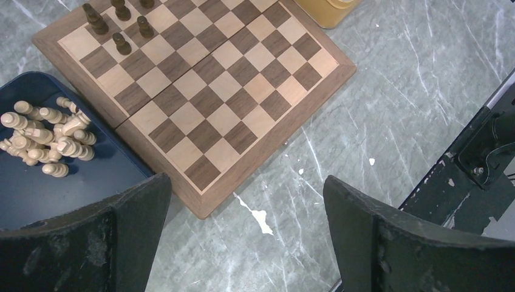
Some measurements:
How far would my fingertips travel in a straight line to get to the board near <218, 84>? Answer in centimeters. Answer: about 20.2 cm
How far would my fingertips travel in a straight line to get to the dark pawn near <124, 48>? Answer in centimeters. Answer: about 24.8 cm
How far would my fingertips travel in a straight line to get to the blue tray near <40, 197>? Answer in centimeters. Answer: about 27.9 cm
